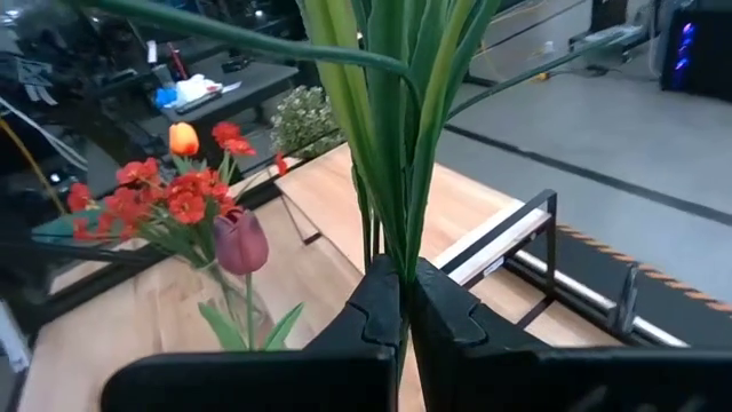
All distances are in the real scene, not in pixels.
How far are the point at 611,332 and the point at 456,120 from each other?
2.68 meters

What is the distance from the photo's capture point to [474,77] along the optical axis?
3.45 metres

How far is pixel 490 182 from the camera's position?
2.21 m

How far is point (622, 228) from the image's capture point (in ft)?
5.48

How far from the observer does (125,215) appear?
0.44m

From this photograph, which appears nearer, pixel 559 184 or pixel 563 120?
pixel 559 184

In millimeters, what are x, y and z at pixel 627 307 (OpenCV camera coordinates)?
(304, 121, 438)

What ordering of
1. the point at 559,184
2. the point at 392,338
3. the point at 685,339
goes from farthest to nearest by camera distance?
1. the point at 559,184
2. the point at 685,339
3. the point at 392,338

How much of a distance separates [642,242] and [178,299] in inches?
69.79

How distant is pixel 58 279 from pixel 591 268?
1.06m

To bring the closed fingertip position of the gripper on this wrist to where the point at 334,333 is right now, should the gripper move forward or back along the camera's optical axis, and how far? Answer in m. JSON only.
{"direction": "back", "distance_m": 0.047}

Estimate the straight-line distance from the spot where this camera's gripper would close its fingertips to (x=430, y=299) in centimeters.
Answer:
3.3

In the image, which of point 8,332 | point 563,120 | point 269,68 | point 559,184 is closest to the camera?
point 8,332

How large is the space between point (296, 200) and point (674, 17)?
2.79 m

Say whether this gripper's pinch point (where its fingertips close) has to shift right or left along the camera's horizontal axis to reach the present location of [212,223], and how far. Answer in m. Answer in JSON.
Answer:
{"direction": "left", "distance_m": 0.223}

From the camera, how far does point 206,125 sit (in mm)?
1188

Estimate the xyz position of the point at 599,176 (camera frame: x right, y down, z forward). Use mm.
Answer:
(1220, -155, 1979)

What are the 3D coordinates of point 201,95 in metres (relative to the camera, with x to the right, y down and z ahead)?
(-0.591, -0.380, 1.270)

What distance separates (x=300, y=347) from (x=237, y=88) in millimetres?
1068

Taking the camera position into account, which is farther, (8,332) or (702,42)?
(702,42)

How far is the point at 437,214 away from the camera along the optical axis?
462 millimetres

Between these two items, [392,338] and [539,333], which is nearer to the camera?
[392,338]

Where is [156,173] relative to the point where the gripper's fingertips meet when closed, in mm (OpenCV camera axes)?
(-264, -56, 320)

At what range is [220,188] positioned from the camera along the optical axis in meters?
0.47

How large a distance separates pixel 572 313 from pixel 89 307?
2.911ft

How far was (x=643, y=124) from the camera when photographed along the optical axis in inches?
87.82

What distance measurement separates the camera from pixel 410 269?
0.305ft
